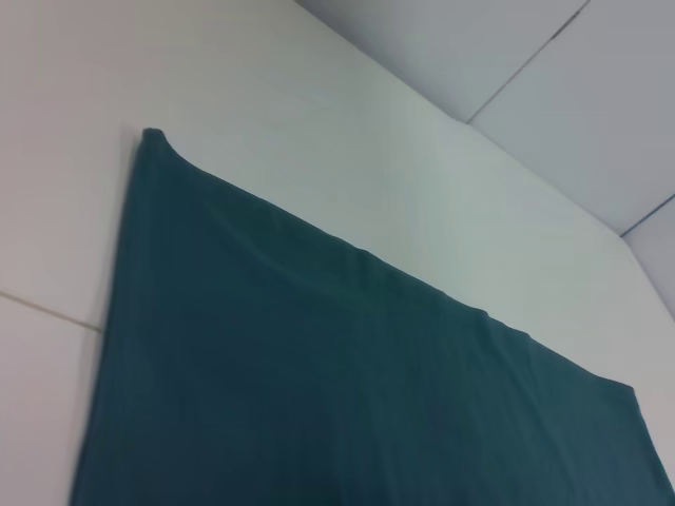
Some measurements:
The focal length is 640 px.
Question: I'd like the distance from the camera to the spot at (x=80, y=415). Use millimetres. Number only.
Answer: 260

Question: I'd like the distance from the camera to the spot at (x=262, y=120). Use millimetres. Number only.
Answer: 520

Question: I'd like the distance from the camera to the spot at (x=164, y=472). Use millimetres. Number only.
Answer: 264

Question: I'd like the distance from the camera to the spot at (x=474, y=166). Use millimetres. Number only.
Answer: 799

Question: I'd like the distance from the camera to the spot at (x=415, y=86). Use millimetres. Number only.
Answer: 843

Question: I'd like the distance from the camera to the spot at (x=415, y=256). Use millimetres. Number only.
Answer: 541

